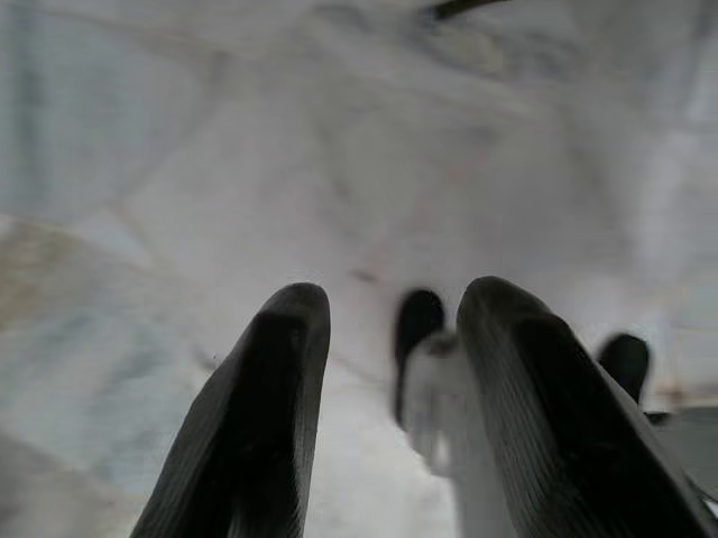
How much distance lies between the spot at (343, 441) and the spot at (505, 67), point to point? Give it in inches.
Close to 24.1 inches.
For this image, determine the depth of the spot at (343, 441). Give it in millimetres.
It's about 661 millimetres away.
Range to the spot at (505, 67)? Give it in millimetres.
It's 708 millimetres away.
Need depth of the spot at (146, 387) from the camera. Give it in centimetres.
The camera is 67.5 centimetres from the spot at (146, 387).
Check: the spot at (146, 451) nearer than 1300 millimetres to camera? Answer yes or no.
yes
